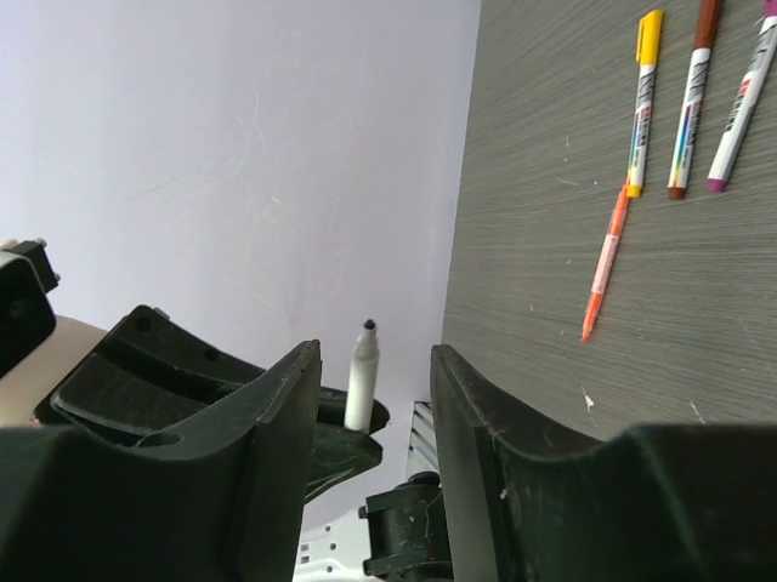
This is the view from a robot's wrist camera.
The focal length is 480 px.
> By how much should the gripper move forward to bring its tips level with the yellow pen seen at (648, 35)?
~0.299 metres
> How far in the gripper's pointing direction does the orange pen seen at (619, 215) lie beyond the fingertips?
~0.209 metres
> Fingertips to the white pen seen at (366, 357), what's the distance?
~0.006 metres
